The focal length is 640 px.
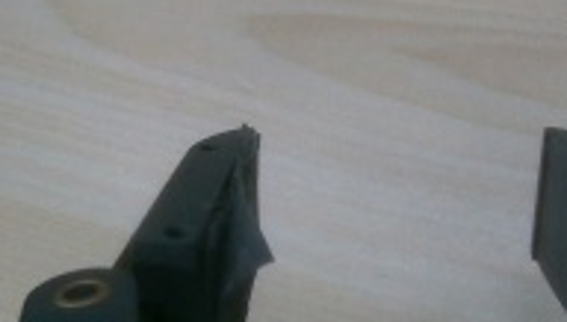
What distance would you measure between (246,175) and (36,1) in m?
0.145

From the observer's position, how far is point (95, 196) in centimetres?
17.8

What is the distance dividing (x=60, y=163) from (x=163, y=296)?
0.401 feet

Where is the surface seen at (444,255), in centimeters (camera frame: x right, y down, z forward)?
(3.6, 2.1, 14.3)

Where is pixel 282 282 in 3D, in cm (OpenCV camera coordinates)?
(0.0, 2.8, 15.3)

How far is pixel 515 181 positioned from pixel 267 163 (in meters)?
0.061

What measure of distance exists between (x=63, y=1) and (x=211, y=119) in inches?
2.87

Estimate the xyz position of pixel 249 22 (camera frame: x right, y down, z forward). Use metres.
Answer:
(-0.009, -0.040, 0.184)

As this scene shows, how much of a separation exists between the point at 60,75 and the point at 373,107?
0.097 meters

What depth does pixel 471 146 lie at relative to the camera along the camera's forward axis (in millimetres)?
151

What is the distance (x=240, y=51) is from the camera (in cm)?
18.1

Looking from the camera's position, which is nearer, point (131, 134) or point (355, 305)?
point (355, 305)

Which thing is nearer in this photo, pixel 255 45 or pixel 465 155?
pixel 465 155

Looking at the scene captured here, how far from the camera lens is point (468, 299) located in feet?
0.453

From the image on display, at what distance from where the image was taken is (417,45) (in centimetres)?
16.5

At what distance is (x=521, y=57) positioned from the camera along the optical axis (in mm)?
155

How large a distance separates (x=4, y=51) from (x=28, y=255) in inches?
2.79

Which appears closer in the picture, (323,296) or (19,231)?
(323,296)

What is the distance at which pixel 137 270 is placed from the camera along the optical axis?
73mm

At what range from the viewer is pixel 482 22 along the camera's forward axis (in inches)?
6.38

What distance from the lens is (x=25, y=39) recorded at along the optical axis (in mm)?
208
